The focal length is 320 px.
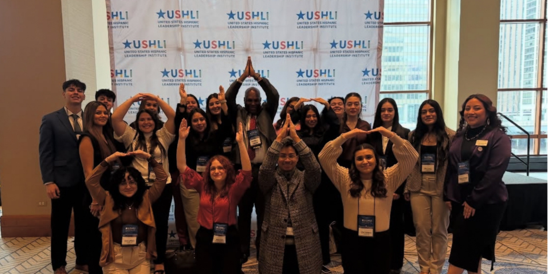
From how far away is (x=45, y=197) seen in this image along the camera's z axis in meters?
4.09

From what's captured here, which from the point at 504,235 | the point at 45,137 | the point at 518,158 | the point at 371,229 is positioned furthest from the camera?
the point at 518,158

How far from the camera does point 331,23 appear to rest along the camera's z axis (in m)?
4.52

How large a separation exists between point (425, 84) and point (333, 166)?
4279 mm

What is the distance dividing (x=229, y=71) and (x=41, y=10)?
235 cm

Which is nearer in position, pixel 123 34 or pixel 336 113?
pixel 336 113

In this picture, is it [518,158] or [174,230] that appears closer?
[174,230]

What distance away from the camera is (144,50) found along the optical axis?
14.3ft

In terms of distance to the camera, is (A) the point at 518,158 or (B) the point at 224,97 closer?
(B) the point at 224,97

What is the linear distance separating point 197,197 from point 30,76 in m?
2.71

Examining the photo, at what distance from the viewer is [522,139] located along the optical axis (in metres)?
6.17

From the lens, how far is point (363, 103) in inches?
180

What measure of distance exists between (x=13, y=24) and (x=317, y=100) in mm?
3780

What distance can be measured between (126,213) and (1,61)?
10.0ft

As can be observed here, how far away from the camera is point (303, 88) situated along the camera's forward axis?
4.60 meters

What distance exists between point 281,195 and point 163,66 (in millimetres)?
2907

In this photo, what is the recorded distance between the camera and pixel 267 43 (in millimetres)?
4535

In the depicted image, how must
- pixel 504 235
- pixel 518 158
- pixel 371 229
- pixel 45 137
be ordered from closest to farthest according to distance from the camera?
pixel 371 229 → pixel 45 137 → pixel 504 235 → pixel 518 158

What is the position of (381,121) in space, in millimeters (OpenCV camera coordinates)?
(976, -143, 2938)

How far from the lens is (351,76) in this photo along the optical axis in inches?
179

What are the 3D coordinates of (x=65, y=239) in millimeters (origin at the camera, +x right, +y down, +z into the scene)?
(-1931, 943, 2990)

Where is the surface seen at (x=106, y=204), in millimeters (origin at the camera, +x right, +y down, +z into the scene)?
(-1240, 498, 2391)

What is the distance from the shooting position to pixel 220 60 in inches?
178
